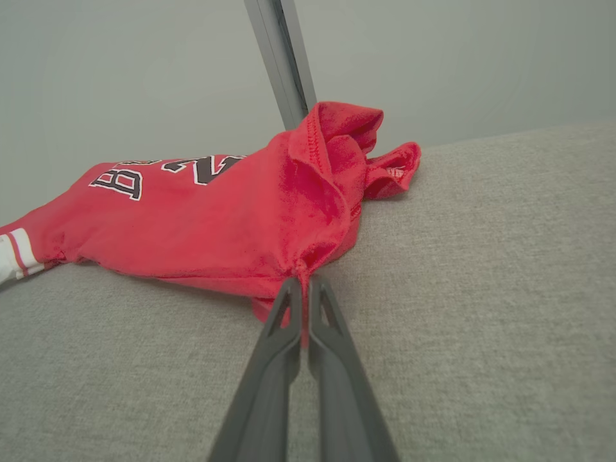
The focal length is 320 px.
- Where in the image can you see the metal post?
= 280,58
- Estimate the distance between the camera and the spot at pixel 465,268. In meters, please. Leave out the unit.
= 0.141
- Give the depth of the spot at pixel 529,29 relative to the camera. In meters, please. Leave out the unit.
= 0.441
